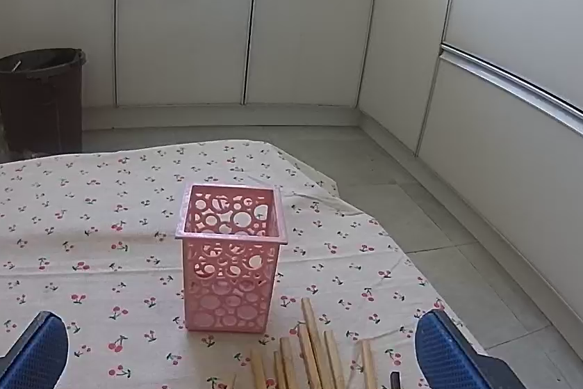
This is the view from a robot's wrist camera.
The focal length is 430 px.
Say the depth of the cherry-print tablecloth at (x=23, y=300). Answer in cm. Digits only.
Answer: 35.2
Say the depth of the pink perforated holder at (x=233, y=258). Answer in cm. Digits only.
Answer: 31.0
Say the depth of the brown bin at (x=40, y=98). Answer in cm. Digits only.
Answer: 92.9
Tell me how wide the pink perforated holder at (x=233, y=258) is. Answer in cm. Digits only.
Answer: 7.0
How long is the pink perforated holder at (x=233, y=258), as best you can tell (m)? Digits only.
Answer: 0.125
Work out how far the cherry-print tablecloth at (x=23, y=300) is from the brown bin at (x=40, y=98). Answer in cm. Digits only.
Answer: 72.3
